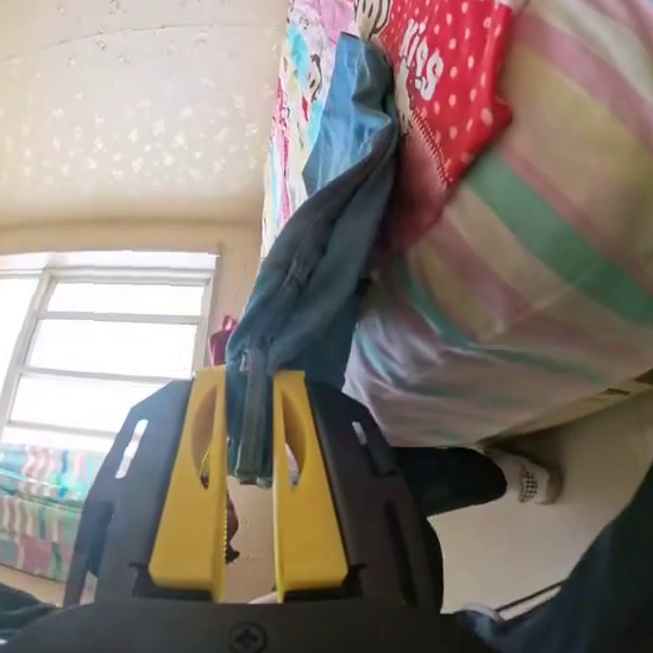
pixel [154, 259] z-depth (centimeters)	192
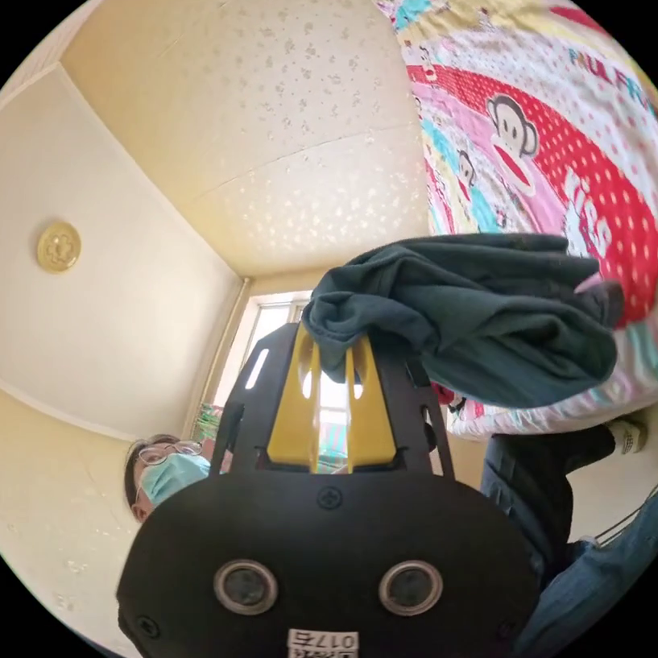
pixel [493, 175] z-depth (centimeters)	35
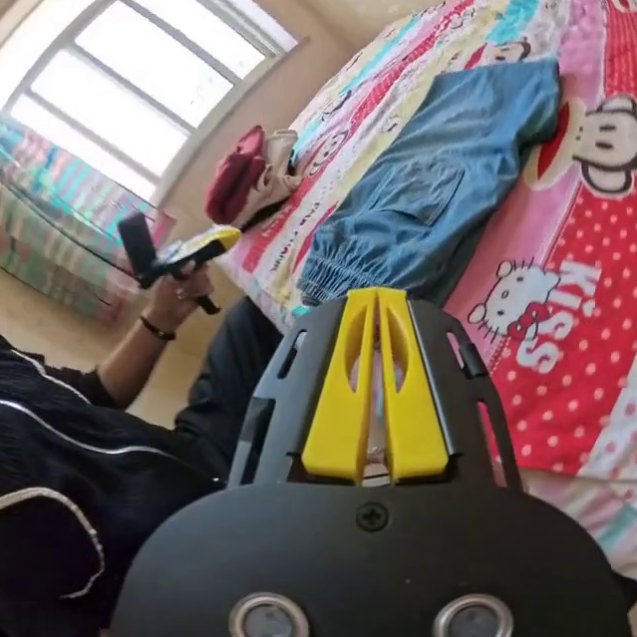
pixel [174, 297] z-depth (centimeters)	44
